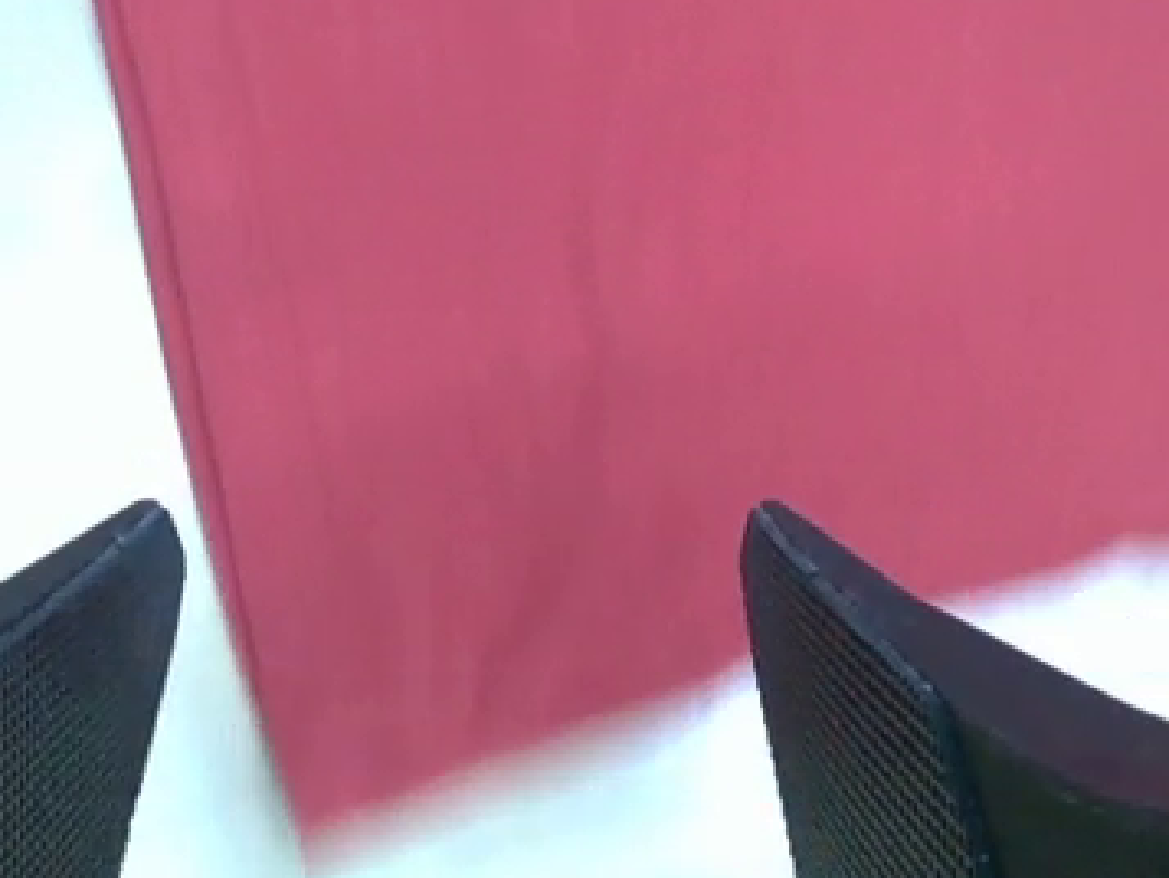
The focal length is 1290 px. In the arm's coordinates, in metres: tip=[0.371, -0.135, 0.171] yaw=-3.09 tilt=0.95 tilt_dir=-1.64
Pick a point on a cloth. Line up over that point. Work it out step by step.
Cloth: at (902, 54)
Spot straight below the gripper: (376, 496)
Gap right in the picture: about 0.132 m
Gap up in the picture: about 0.110 m
Picture right, in the arm's axes = (cos(yaw), sin(yaw)) = (cos(-3.09), sin(-3.09)) = (-0.999, -0.052)
Picture up, in the arm's axes = (-sin(yaw), cos(yaw)) = (0.052, -0.999)
Move = gap right * picture right + gap up * picture up = 0.132 * (-0.999, -0.052) + 0.110 * (0.052, -0.999) = (-0.126, -0.117) m
Goal = tip + move = (0.371, -0.135) + (-0.126, -0.117) = (0.245, -0.252) m
Distance to move = sqrt((-0.126)^2 + (-0.117)^2) = 0.172 m
Lined up before moving (within 0.02 m)? 0.172 >= 0.02, so no
